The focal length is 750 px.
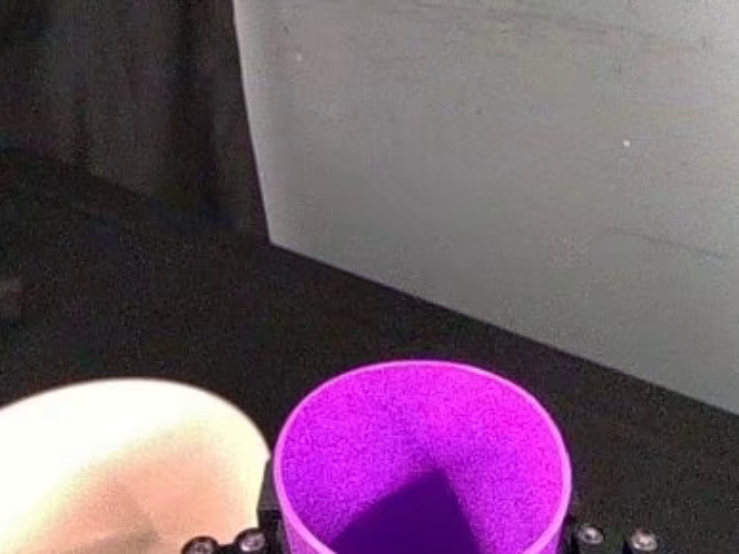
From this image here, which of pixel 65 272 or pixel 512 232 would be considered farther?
pixel 512 232

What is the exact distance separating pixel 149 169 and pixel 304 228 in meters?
0.219

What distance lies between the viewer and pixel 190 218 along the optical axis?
0.647 meters

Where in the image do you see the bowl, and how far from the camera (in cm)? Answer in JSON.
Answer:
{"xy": [60, 522], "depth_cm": 32.2}

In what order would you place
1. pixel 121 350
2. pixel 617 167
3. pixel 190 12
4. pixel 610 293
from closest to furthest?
pixel 121 350, pixel 617 167, pixel 610 293, pixel 190 12

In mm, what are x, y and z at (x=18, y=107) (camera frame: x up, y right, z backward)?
(199, -413, -862)

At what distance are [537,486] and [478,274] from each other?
730mm

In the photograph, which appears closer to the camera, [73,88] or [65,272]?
[65,272]

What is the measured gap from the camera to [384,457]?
16.6cm

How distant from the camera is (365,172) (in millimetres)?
916

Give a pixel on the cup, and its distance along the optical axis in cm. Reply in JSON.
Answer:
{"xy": [421, 503], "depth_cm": 17.1}

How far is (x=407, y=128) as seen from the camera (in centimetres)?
85.0

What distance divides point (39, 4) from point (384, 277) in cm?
52.3

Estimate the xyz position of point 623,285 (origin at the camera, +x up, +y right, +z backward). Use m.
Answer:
(-0.008, 0.258, -0.769)

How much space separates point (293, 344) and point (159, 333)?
0.303 ft

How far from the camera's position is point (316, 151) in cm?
95.2

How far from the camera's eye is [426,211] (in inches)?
34.71

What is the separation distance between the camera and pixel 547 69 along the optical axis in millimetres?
720

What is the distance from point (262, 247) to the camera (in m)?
0.603
